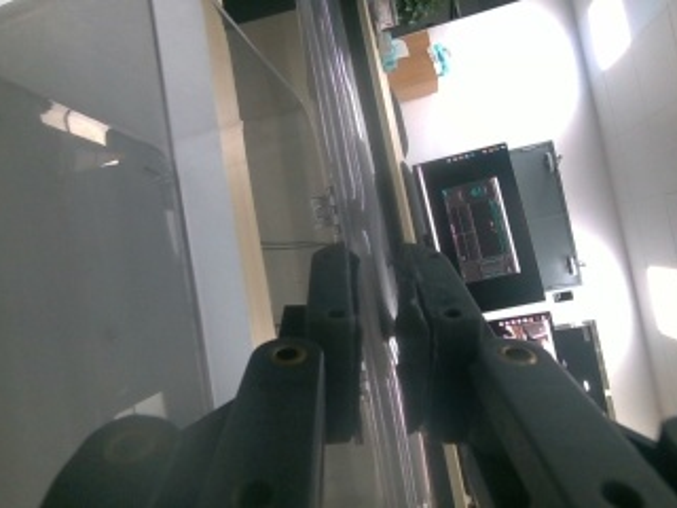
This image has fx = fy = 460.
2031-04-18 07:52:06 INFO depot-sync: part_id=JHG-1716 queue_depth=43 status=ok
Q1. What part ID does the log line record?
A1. JHG-1716

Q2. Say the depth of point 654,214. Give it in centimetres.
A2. 340

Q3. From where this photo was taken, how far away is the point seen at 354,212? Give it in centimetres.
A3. 10

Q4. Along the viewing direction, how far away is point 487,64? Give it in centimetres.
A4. 405

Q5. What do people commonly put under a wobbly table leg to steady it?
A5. A folded piece of paper or card

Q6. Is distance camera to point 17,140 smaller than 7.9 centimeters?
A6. nope

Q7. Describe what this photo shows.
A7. Two black gripper fingers close around the edge of a clear plastic object in a room that appears turned sideways. Lit screens stand against a pale wall on the right, with a brown cardboard-like object and some greenery near the top.

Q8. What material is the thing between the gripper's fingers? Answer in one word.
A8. Plastic

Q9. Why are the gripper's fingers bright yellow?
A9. They aren't; they're black.

